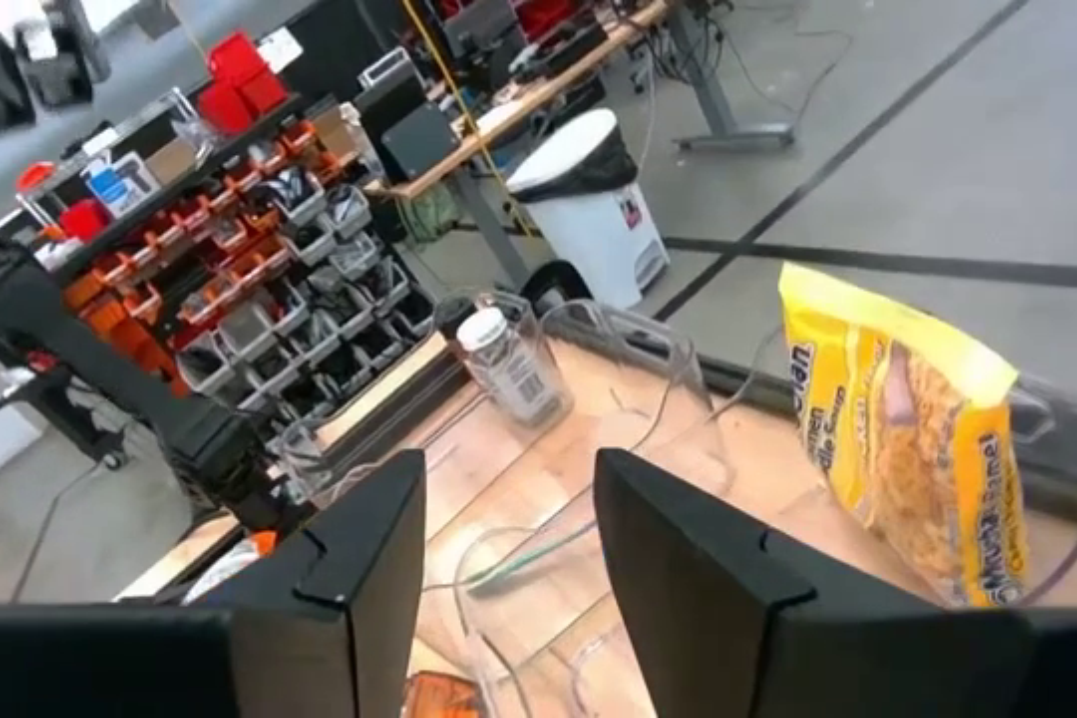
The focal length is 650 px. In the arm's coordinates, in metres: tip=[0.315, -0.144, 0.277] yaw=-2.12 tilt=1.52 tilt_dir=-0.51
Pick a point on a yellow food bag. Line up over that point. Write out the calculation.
Yellow food bag: pixel (902, 449)
Going straight down, the gripper lands: below the picture
Gap right in the picture ≈ 0.108 m
Gap up in the picture ≈ 0.138 m
Picture right, in the arm's axes = (cos(yaw), sin(yaw)) = (cos(-2.12), sin(-2.12)) = (-0.522, -0.853)
Picture up, in the arm's axes = (-sin(yaw), cos(yaw)) = (0.853, -0.522)
Move = gap right · picture right + gap up · picture up = 0.108 · (-0.522, -0.853) + 0.138 · (0.853, -0.522) = (0.061, -0.164) m
New position = tip + move = (0.315, -0.144) + (0.061, -0.164) = (0.376, -0.308) m
Distance to move = √(0.061² + (-0.164)²) = 0.175 m
Lined up before the move (within 0.02 m)? 0.175 ≥ 0.02, so no
